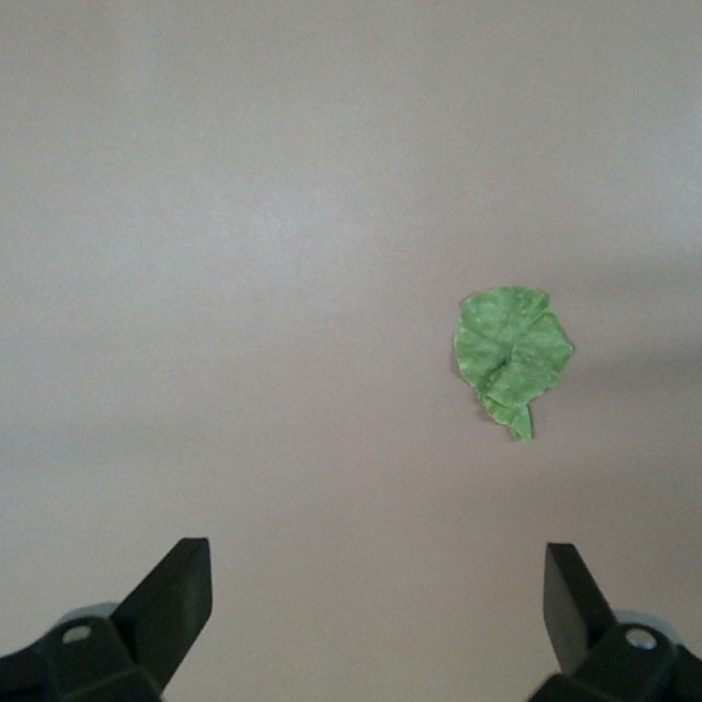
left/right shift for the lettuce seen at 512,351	Right 10.1 centimeters.
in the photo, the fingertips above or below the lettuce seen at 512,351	Below.
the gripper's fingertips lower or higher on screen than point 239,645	Higher.
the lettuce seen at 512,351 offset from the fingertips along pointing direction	37.8 centimeters.
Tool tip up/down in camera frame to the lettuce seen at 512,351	Up.
